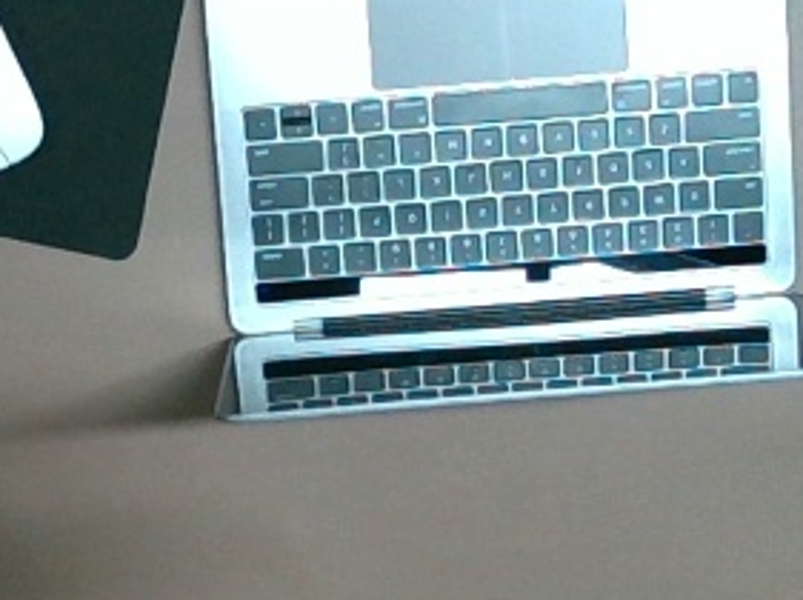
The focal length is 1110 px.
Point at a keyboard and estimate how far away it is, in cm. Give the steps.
Location: (590, 167)
Endpoints: (250, 202), (760, 158)
Apparent size = √((760 - 250)² + (202 - 158)²) = 512 px
Physical size ≈ 26.9 cm
Depth = focal length × physical size / apparent size = 1110 × 26.9 / 512 = 58.3 cm
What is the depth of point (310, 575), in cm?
60.6
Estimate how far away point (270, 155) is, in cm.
58.3
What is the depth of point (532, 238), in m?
0.58
